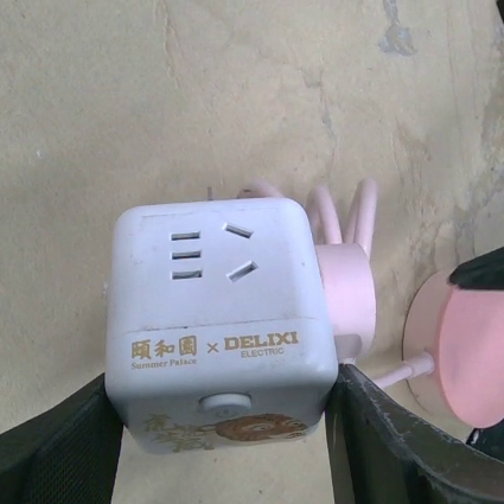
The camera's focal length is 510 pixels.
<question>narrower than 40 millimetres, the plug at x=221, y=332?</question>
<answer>No</answer>
